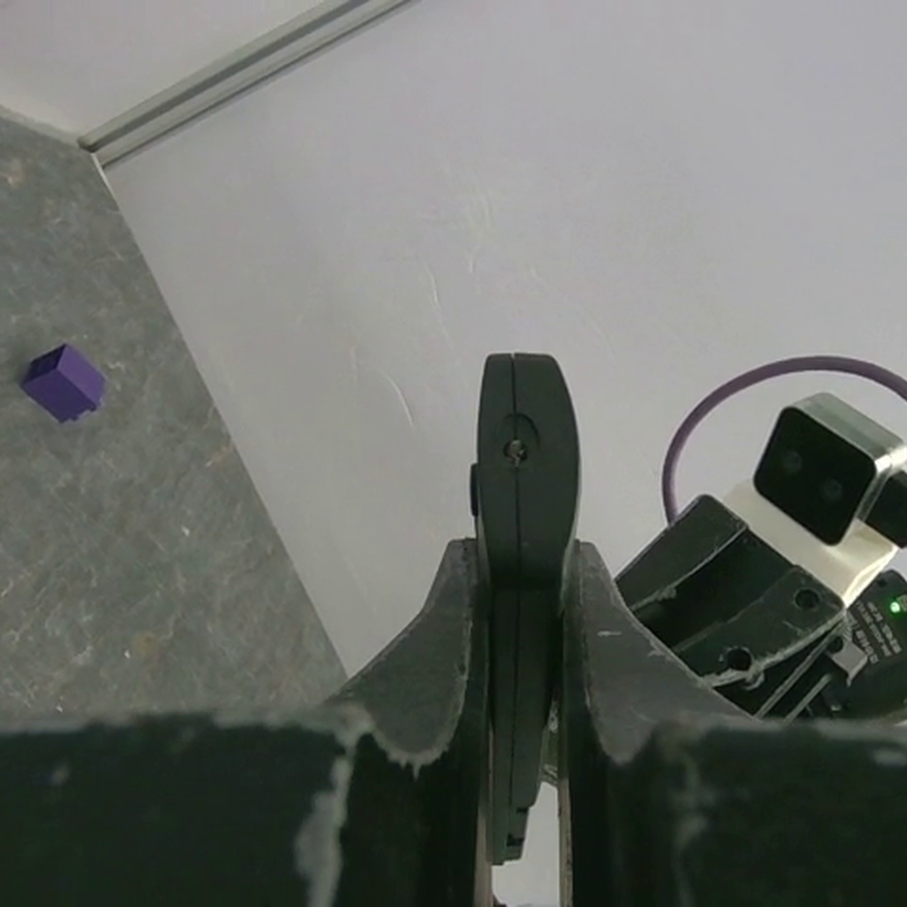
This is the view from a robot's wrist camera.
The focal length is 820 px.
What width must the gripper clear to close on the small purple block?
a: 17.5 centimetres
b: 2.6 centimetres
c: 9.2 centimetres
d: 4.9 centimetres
d
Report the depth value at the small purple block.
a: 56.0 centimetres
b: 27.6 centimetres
a
